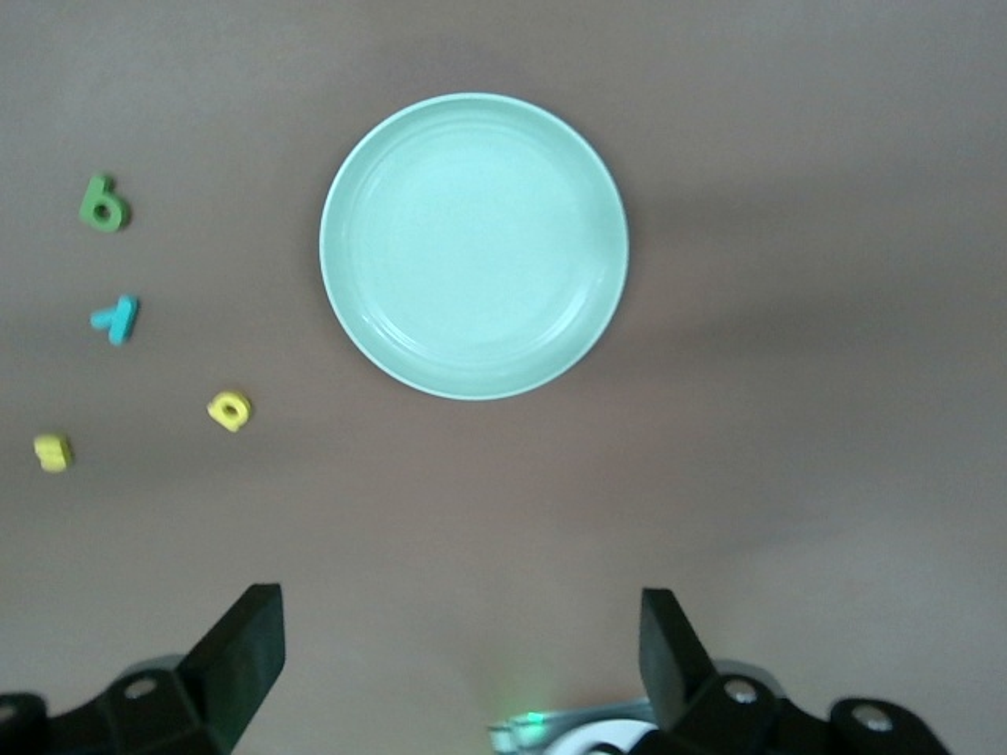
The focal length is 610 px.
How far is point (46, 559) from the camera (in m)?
0.501
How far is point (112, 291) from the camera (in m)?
0.416
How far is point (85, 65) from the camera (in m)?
0.362
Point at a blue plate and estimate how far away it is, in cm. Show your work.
Pixel: (477, 244)
Edges: (320, 246), (627, 246)
Apparent size = 627 - 320 = 307 px
Actual size ≈ 19.7 cm
Distance = focal length · actual size / apparent size = 610 · 19.7 / 307 = 39.1 cm
